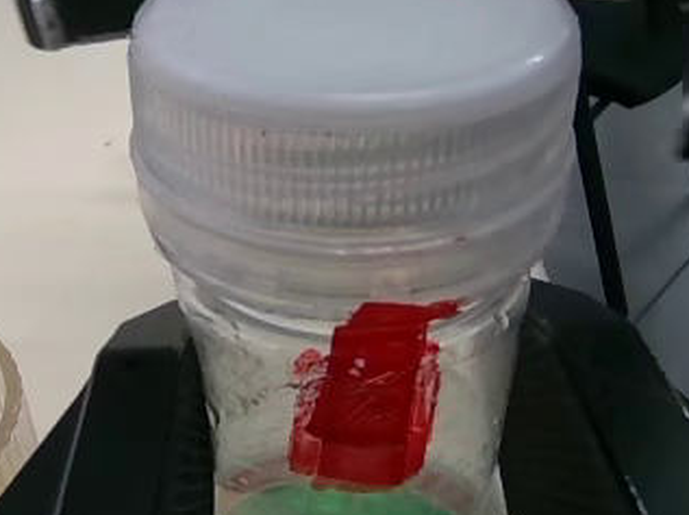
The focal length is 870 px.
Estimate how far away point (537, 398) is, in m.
0.075
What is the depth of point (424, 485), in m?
0.080
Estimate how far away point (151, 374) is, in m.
0.074
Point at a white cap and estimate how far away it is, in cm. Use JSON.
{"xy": [355, 107], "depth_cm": 5.7}
